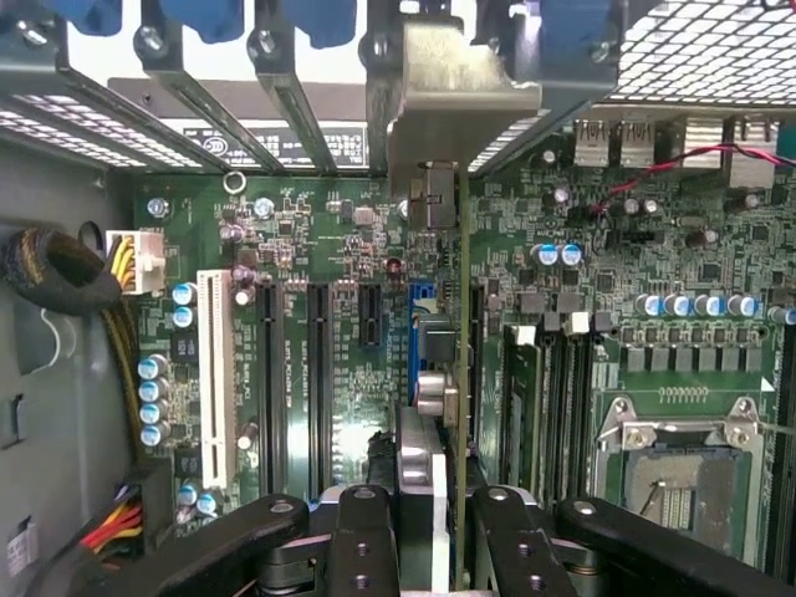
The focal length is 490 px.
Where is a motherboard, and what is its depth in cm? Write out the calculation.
Position in the image: (628, 316)
Endpoints: (140, 347), (782, 369)
Size in pixels = sqrt((782 - 140)^2 + (369 - 347)^2) = 642 px
True size: about 27.4 cm
Depth = focal length * true size / size in pixels = 490 * 27.4 / 642 = 20.9 cm
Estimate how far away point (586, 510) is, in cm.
10.1
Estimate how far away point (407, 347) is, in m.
0.204
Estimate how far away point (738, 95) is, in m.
0.156
